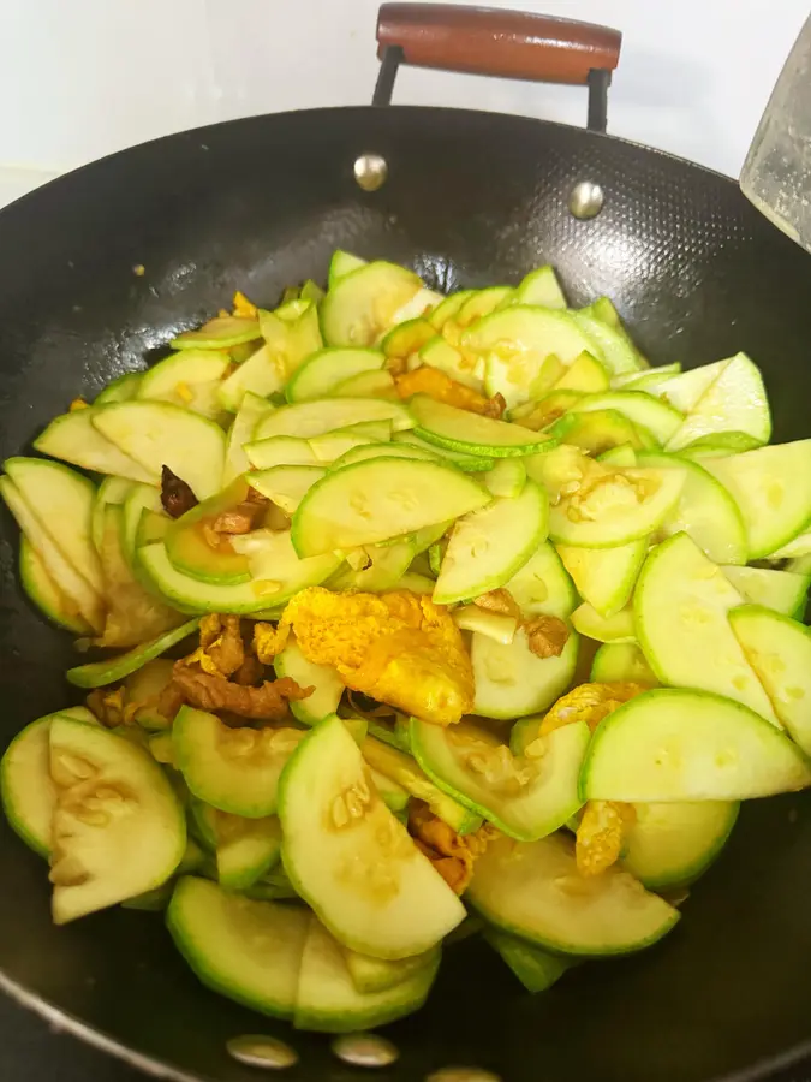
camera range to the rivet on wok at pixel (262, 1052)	27.7 cm
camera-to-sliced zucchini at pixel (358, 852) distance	31.7 cm
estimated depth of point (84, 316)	42.3 cm
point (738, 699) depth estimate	34.6 cm
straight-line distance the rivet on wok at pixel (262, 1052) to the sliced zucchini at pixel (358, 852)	5.8 cm
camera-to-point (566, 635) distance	36.8 cm
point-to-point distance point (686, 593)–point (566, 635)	3.9 cm
